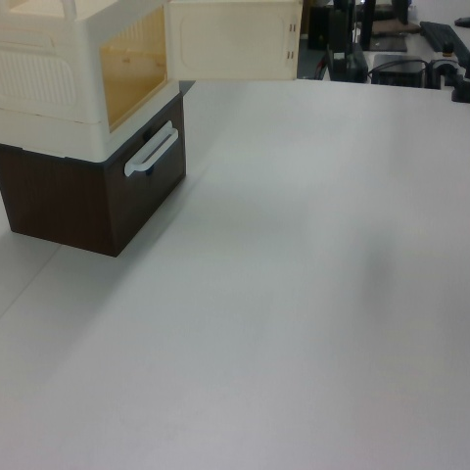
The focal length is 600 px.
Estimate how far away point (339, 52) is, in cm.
95.6
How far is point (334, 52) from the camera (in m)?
0.959
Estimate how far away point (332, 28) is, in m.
0.925
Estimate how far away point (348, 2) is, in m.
0.938
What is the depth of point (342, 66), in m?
0.968
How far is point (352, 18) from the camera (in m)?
0.949
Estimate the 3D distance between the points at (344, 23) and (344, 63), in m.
0.072
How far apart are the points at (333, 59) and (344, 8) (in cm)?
7.9
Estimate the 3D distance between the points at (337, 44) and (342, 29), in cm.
2.4
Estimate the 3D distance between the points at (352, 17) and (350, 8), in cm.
1.5
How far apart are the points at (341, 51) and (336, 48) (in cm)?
2.0
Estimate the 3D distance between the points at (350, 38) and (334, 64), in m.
0.094
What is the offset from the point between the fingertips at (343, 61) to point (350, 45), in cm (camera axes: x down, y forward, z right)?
-3.4, 2.3, 1.9
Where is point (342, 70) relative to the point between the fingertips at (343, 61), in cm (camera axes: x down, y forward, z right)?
2.7, -3.9, -1.3
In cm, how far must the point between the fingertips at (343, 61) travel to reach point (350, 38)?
5.0
